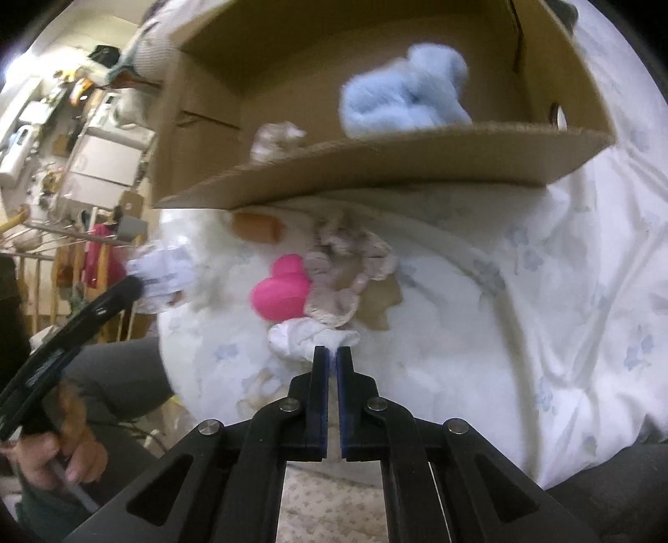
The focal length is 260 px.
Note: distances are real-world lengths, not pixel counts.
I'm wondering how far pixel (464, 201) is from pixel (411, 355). About 4.0 inches
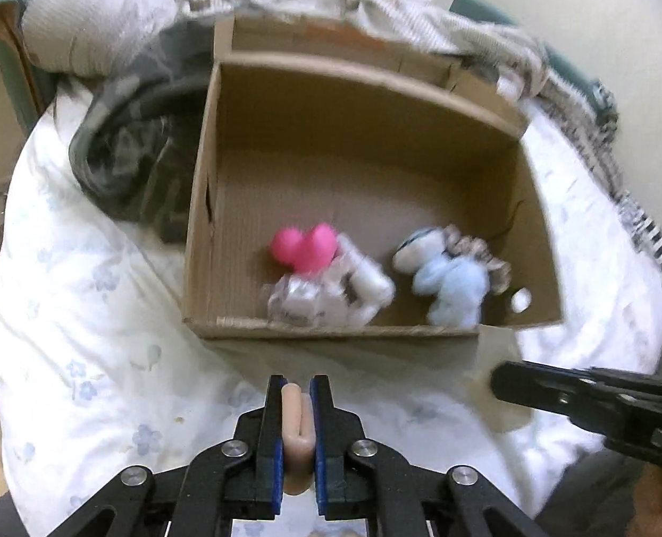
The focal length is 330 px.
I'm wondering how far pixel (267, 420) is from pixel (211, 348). About 5.8 inches
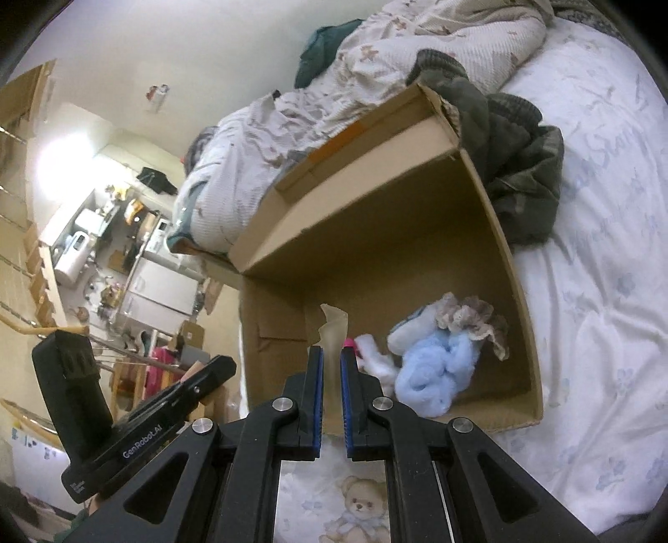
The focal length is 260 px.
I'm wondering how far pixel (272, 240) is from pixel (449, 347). About 9.3 inches
